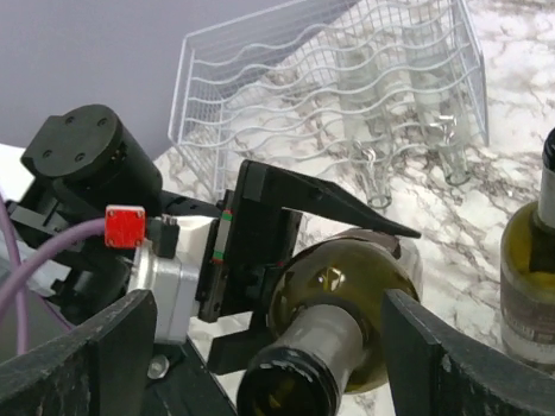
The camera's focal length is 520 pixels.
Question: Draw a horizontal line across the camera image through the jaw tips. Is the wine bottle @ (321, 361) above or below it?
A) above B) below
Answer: B) below

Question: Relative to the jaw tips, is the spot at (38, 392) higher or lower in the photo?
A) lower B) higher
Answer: A) lower

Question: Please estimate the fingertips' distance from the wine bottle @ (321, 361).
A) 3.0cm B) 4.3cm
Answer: B) 4.3cm

